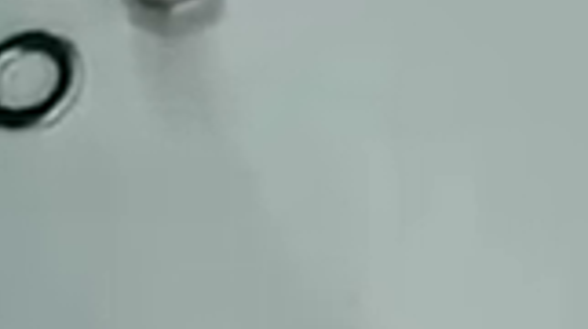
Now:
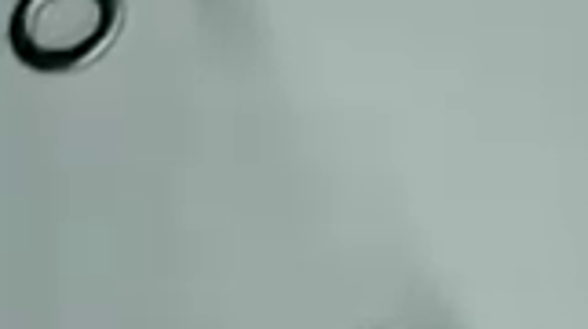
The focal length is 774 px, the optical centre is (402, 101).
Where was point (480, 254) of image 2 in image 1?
[409, 320]
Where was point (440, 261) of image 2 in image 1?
[370, 326]
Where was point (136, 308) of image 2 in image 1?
out of view
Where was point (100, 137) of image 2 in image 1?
[56, 195]
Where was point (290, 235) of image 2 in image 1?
[230, 297]
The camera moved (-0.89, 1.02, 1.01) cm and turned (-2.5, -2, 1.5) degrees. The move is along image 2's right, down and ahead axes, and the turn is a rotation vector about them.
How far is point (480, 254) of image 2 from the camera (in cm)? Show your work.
In image 1: (409, 320)
Lens distortion: too large to triangulate
Depth ≈ 18.0 cm
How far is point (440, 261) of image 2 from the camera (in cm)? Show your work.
In image 1: (370, 326)
Lens distortion: too large to triangulate
Depth ≈ 17.9 cm
